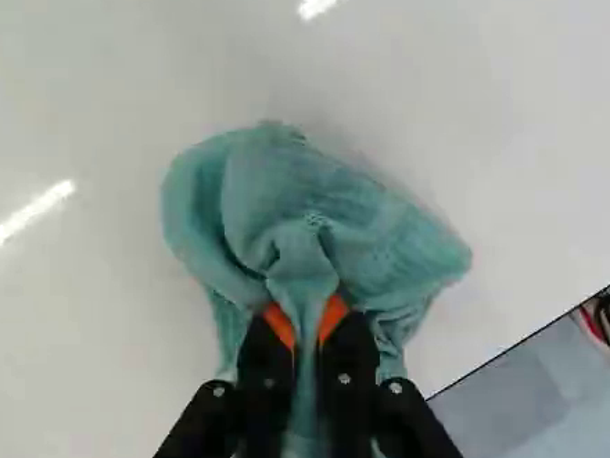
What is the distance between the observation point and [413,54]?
7.81 inches

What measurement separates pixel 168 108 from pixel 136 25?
5.0 centimetres

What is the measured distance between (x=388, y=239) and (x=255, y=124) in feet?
0.340

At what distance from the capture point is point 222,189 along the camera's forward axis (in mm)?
182

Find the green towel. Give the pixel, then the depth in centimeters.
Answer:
(319, 222), 17.5 centimeters

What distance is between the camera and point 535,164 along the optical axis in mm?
204

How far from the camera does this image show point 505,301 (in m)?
0.211

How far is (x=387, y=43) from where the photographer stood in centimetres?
19.8

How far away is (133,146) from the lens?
0.203 metres

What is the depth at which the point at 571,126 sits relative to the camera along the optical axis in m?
0.202

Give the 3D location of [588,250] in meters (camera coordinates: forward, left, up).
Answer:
(0.208, -0.179, -0.014)

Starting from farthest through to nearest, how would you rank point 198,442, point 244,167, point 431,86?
point 431,86, point 244,167, point 198,442

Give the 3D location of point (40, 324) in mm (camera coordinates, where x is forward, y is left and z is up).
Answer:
(213, 174, -63)

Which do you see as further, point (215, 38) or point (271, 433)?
point (215, 38)

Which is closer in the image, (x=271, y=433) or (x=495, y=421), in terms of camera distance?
(x=271, y=433)

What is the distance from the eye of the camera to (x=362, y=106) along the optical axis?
0.201m

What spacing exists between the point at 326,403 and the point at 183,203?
0.417ft

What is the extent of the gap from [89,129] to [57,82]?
0.107 feet

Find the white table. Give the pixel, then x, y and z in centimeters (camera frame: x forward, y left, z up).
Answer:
[28, 360], at (21.5, 18.6, -8.8)
